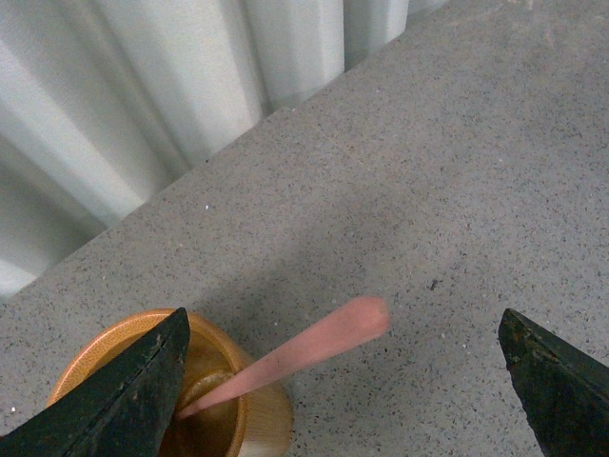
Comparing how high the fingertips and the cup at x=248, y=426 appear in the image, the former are higher.
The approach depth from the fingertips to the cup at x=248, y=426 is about 0.01 metres.
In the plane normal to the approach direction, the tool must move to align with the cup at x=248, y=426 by 0.03 metres left and 0.06 metres down.
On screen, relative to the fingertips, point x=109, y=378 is lower.
